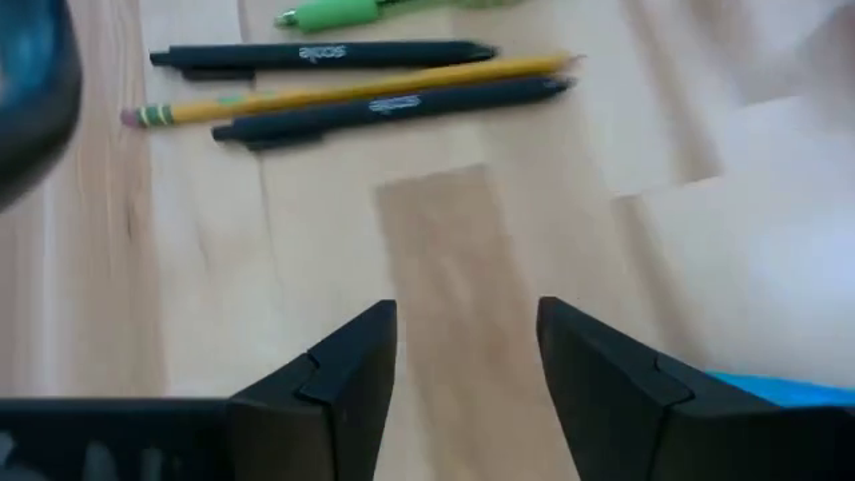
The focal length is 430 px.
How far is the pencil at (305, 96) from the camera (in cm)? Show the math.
Real size ≈ 19.2 cm
Edge pixels: (122, 120), (568, 62)
Apparent size = √((568 - 122)² + (120 - 62)²) = 450 px
Distance = focal length · real size / apparent size = 430 · 19.2 / 450 = 18.3 cm
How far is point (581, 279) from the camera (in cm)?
16.1
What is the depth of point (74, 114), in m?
0.186
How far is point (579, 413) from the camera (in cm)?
8.3
